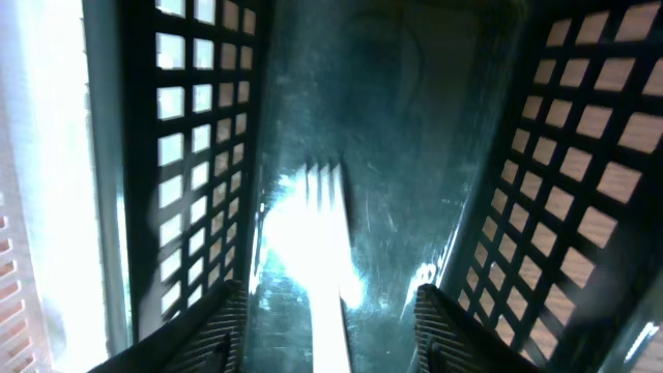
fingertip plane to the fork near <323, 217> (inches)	2.7
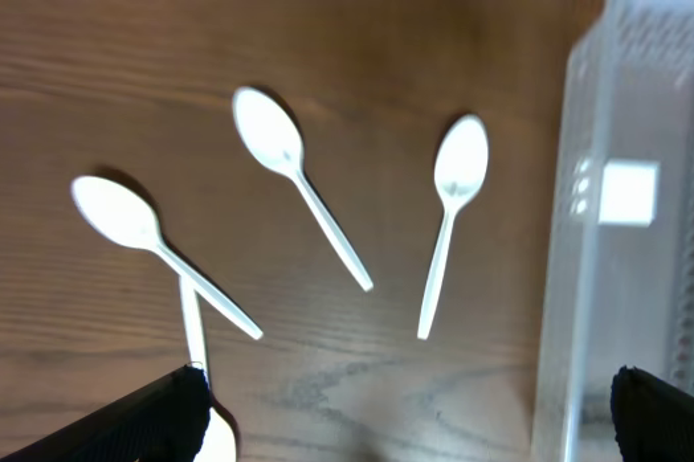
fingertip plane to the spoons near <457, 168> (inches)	9.4
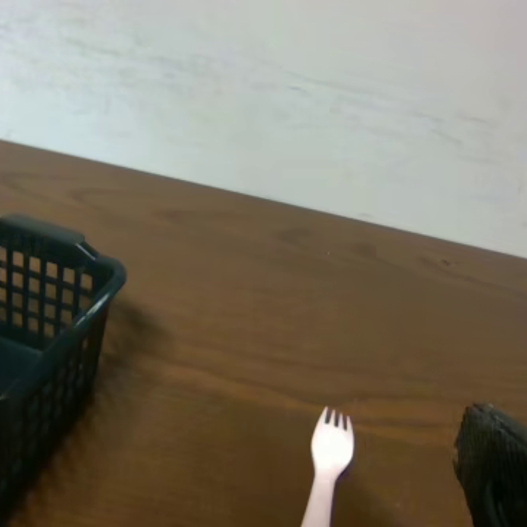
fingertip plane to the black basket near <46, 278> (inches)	7.6
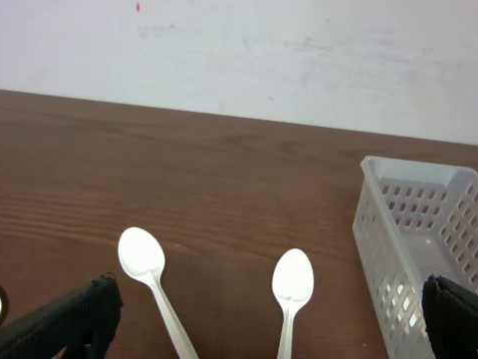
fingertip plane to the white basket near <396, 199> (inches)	9.6
